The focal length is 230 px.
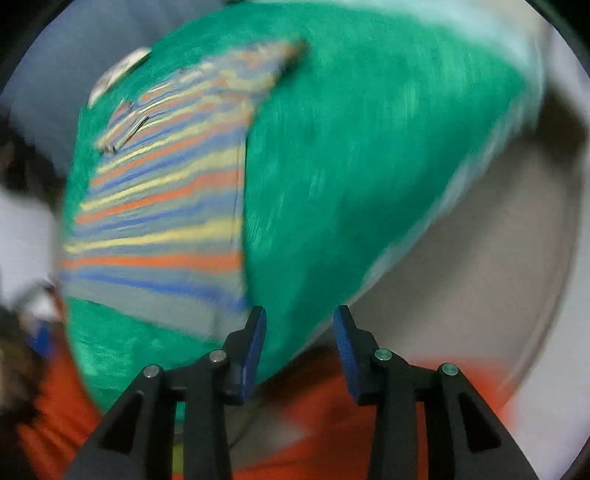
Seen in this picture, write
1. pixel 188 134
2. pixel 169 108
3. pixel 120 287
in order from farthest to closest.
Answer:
pixel 169 108
pixel 188 134
pixel 120 287

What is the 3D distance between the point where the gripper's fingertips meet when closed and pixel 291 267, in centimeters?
3.4

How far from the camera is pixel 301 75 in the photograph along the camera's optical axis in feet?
0.732

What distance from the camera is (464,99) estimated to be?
17.5cm

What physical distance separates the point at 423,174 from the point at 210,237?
182 mm

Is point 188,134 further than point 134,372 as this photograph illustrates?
Yes

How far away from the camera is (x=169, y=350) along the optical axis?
14.6cm

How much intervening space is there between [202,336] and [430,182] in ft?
0.727

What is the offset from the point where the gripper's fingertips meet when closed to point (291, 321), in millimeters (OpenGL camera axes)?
(-6, -12, -25)

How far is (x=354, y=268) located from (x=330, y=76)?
0.225 m

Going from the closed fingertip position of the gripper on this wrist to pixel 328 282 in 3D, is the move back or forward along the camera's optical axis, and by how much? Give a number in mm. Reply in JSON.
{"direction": "forward", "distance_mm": 25}

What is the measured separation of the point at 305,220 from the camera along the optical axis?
15.2 cm

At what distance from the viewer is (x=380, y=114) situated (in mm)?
170

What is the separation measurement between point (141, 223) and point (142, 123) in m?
0.246

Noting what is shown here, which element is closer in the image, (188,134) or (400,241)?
(400,241)

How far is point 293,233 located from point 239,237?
0.131ft

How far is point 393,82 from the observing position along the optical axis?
18.9 centimetres

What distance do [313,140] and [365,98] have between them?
0.083 meters

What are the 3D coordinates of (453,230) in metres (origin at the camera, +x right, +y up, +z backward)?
(0.489, 0.069, -0.596)

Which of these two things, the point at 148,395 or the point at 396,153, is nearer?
the point at 148,395

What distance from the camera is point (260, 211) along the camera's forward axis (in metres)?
0.162

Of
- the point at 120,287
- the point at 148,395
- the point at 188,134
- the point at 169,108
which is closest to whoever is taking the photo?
the point at 148,395

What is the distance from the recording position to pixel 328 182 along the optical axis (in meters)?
0.156

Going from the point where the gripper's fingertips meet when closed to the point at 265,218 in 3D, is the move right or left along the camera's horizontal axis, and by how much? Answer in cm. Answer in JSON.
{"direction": "left", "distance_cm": 2.4}

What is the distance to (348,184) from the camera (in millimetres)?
153

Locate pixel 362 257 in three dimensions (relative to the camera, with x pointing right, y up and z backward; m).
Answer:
(0.046, -0.004, -0.161)

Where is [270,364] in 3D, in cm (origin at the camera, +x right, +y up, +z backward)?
(-2.2, -8.7, -16.0)
